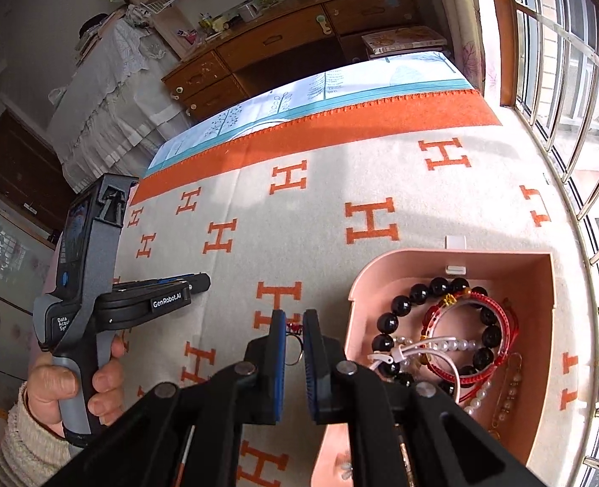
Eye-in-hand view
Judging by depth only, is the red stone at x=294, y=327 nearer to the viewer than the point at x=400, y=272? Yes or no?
no
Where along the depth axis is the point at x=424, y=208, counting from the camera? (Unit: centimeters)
about 20.7 cm
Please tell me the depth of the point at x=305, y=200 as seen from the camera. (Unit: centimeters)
about 26.8 cm
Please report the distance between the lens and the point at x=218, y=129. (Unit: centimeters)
about 45.3 cm
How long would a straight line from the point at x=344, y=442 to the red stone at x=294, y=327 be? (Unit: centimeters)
about 10.3 cm
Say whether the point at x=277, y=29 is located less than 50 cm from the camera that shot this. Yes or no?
no
